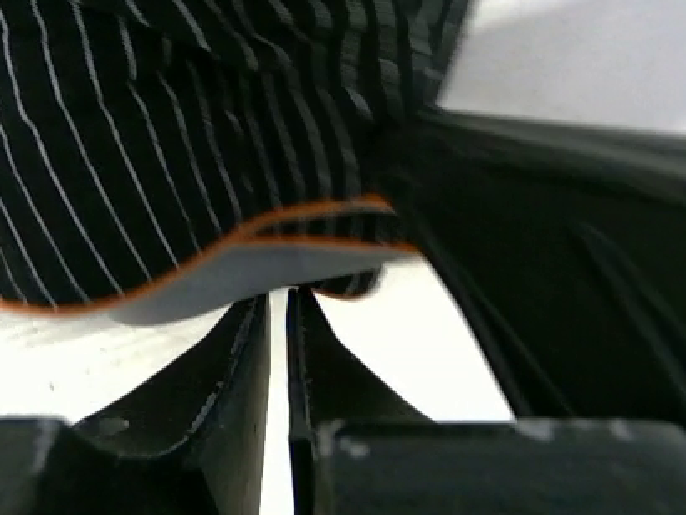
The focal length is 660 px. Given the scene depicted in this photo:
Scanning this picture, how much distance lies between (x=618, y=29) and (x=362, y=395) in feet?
0.375

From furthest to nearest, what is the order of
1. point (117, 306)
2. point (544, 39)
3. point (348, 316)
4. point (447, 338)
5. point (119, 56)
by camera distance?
point (447, 338)
point (348, 316)
point (544, 39)
point (117, 306)
point (119, 56)

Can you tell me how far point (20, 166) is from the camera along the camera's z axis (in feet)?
0.338

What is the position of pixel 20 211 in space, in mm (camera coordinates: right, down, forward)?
(-54, -8, 107)

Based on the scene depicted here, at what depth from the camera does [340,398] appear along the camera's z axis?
0.280ft

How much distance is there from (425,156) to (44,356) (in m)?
0.097

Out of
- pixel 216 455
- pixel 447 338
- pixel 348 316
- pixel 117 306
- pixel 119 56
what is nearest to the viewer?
pixel 216 455

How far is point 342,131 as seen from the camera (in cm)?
11.3

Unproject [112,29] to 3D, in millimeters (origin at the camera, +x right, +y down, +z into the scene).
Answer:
(-35, -35, 97)

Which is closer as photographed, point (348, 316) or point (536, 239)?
point (536, 239)

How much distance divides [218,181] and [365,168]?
0.026 m

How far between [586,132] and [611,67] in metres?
0.073

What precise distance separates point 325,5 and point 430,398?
14.5cm

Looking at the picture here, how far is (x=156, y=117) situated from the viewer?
0.106 meters

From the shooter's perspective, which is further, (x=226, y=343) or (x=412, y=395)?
(x=412, y=395)

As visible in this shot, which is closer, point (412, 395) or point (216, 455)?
point (216, 455)

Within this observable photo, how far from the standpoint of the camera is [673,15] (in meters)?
0.157

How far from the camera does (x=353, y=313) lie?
0.177m

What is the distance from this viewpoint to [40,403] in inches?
5.97

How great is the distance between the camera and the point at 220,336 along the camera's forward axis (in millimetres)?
110

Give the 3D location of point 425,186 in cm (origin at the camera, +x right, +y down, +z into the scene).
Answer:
(1.2, -1.1, 10.1)

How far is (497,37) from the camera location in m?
0.140

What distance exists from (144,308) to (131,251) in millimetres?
19
